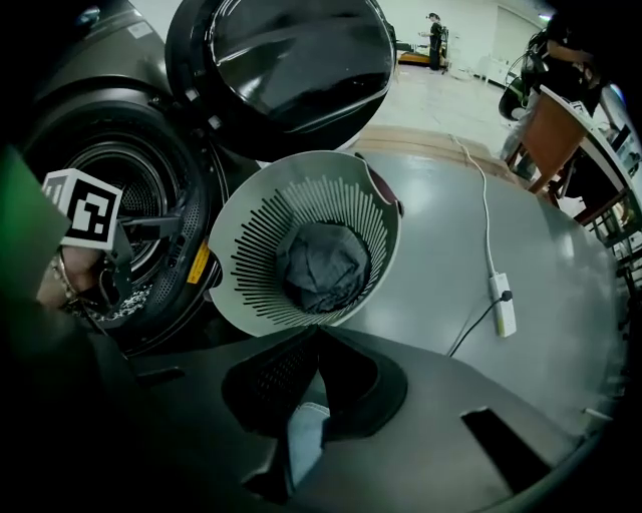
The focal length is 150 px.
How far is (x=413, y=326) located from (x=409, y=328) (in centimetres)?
1.2

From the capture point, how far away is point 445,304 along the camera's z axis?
0.342 meters

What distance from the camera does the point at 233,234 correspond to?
31.9cm

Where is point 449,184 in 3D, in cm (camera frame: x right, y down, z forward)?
(50.0, -26.5, 45.0)

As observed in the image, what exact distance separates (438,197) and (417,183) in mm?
95

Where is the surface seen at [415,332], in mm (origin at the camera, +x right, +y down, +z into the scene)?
(256, 213, 341)

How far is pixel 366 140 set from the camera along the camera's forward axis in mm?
803

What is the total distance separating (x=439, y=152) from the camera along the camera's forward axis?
2.055ft

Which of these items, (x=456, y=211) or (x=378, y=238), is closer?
(x=378, y=238)

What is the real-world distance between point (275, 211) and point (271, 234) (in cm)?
7.3

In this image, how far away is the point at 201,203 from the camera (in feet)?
0.876

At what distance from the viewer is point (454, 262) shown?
1.211ft

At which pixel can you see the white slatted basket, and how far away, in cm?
(251, 251), 37.2 cm

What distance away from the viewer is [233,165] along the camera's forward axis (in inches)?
11.98

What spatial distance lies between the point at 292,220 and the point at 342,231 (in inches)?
6.27

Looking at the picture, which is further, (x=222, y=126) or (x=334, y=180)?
(x=334, y=180)

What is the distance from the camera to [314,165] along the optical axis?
28.8 cm

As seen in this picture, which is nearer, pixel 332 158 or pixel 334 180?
pixel 332 158
